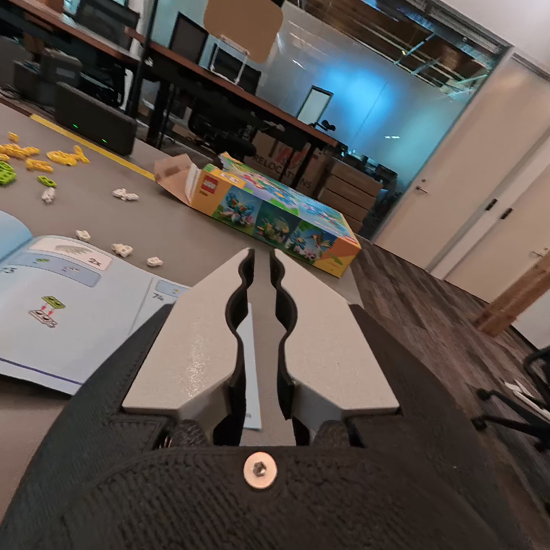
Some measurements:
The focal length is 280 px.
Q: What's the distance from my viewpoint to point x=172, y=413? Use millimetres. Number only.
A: 62
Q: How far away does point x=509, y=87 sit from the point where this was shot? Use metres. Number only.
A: 3.181
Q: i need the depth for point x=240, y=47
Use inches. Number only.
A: 54.6
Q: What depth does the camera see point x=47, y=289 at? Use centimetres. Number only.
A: 17.3
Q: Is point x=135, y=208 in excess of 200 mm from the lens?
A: yes
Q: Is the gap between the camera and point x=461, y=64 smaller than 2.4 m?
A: no
